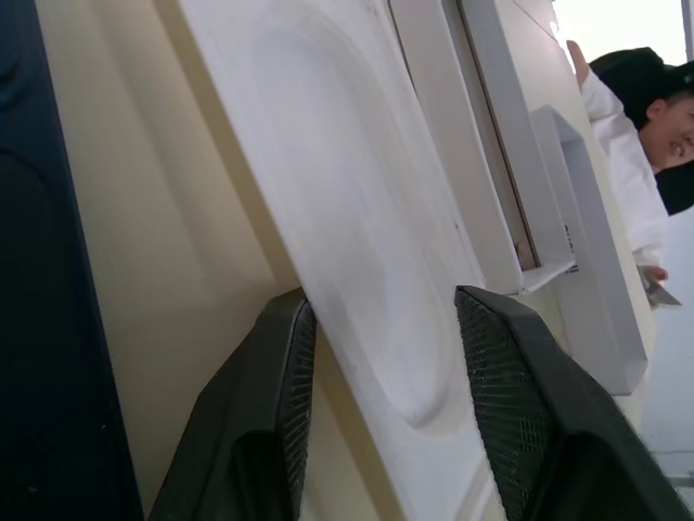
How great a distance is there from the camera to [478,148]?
185mm

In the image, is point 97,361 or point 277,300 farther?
point 277,300

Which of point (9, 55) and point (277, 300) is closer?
point (9, 55)

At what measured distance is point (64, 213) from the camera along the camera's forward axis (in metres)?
0.068

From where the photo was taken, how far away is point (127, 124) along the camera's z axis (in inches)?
3.52

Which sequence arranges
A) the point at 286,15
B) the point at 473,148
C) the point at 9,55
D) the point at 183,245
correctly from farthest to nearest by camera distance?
the point at 473,148 → the point at 286,15 → the point at 183,245 → the point at 9,55

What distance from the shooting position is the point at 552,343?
7.1 centimetres

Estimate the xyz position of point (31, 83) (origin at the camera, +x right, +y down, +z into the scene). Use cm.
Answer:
(-5.1, -2.9, 6.8)

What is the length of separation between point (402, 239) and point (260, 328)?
92 mm

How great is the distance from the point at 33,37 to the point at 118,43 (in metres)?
0.024

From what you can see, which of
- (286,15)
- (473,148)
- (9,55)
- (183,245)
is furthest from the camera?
(473,148)

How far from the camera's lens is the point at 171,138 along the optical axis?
9.7 cm

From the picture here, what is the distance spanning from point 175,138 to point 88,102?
0.061ft

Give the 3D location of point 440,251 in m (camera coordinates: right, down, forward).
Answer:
(0.038, -0.004, 0.176)

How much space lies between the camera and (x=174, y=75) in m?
0.101

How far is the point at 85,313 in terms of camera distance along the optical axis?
68mm

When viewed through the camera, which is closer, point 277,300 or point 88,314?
point 88,314

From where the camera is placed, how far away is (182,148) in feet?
0.322

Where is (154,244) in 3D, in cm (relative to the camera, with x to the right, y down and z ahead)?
(-4.0, -0.4, 8.8)

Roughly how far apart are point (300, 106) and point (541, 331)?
96mm

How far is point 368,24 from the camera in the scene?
17.1cm

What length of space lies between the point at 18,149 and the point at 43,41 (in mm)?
23

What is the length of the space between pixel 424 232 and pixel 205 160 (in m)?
0.096
